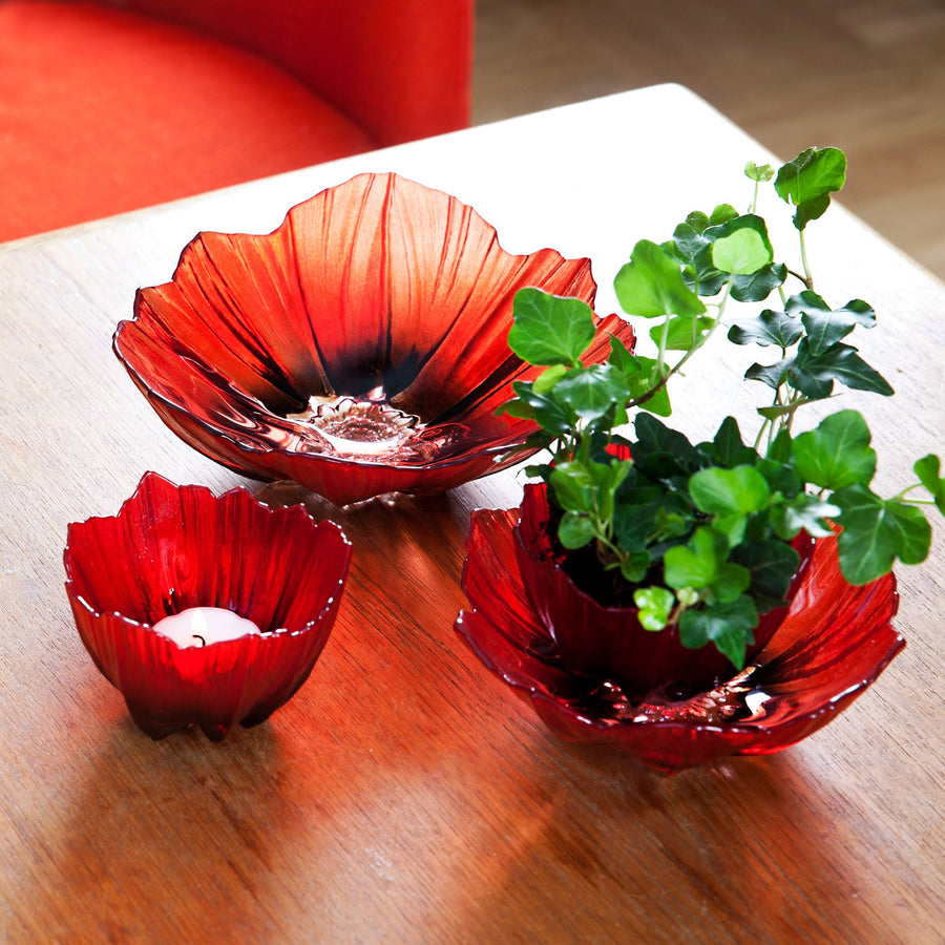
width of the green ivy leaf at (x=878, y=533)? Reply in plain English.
3.2 centimeters, roughly.
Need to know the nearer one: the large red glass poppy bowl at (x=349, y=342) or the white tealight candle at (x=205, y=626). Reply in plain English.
The white tealight candle is nearer.
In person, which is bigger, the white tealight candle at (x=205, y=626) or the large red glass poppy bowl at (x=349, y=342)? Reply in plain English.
It's the large red glass poppy bowl.
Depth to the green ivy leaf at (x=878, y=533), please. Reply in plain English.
Looks like 67.3 centimeters.
